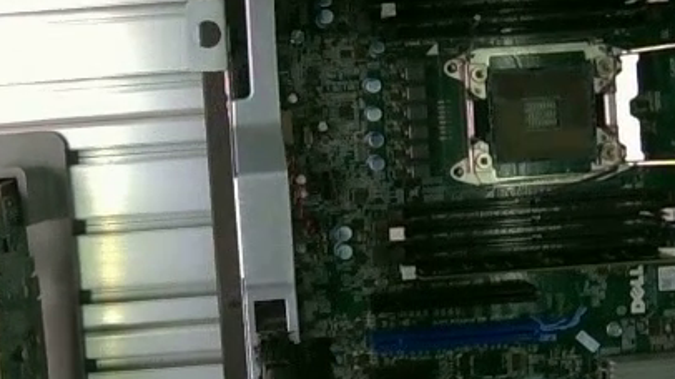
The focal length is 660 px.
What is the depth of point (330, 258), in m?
0.356
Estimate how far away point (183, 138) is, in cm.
37.0
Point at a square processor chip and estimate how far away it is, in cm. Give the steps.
Position in the image: (544, 107)
Opposite edges: (488, 117), (595, 111)
Size in pixels = sqrt((595 - 488)^2 + (117 - 111)^2) = 107 px
Actual size ≈ 5.9 cm
Distance = focal length * actual size / size in pixels = 660 * 5.9 / 107 = 36.4 cm
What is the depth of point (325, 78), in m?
0.353
